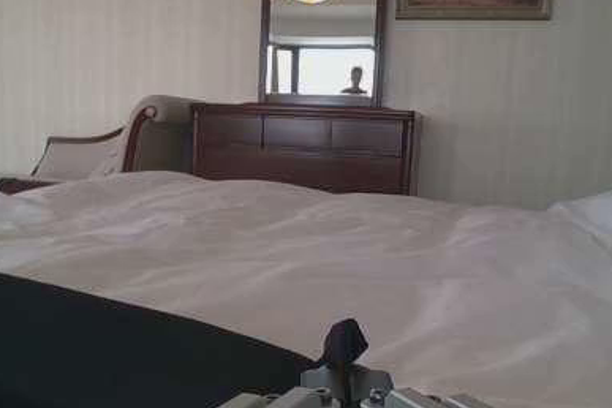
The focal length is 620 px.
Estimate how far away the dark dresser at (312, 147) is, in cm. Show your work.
Real size: about 113.4 cm
Opposite edges: (193, 143), (414, 152)
Size in pixels = sqrt((414 - 193)^2 + (152 - 143)^2) = 221 px
Distance from the camera = focal length * real size / size in pixels = 620 * 113.4 / 221 = 318.1 cm
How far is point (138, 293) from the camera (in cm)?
56.4
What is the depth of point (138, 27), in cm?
368.6
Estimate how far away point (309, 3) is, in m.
3.39
